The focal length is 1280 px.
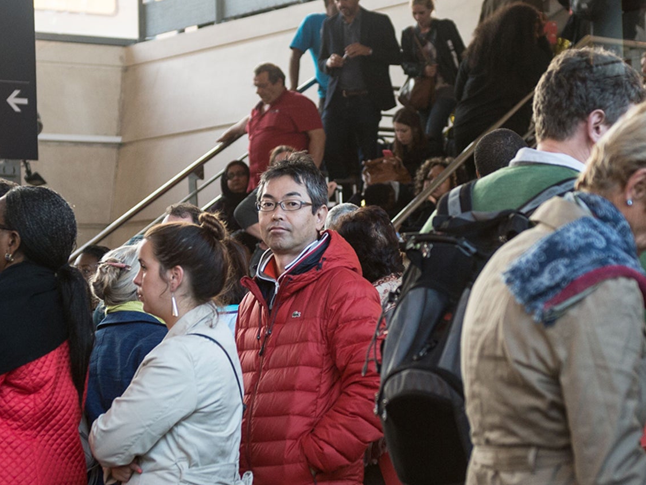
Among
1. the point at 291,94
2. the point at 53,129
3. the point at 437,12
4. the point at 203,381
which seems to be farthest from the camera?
the point at 53,129

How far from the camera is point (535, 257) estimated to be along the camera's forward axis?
203 centimetres

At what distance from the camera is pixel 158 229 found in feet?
11.7

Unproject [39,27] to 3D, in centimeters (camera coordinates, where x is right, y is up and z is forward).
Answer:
(-312, 236, 1398)

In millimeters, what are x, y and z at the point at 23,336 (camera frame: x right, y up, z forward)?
(-819, -255, 3487)

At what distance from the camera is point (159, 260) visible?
351 centimetres

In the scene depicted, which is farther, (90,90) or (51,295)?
(90,90)

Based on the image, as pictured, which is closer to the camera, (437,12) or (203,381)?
(203,381)

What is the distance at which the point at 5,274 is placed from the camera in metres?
3.50

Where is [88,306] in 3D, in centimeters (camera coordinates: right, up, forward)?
(-67, -18, 365)

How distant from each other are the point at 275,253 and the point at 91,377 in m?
0.69

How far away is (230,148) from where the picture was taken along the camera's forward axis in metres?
12.9

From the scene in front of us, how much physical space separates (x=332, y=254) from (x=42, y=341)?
2.95 ft

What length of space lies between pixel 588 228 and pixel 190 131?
465 inches

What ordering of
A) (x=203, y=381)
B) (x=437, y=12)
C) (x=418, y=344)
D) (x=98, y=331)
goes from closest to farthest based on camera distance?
(x=418, y=344) → (x=203, y=381) → (x=98, y=331) → (x=437, y=12)

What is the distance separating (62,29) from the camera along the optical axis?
1416cm

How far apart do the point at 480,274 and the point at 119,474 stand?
153 cm

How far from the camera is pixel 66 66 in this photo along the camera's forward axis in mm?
13932

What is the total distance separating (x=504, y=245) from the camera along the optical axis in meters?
2.22

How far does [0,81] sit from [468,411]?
20.4ft

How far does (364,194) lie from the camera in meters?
8.57

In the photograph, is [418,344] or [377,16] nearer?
[418,344]

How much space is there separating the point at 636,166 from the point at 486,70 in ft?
19.9
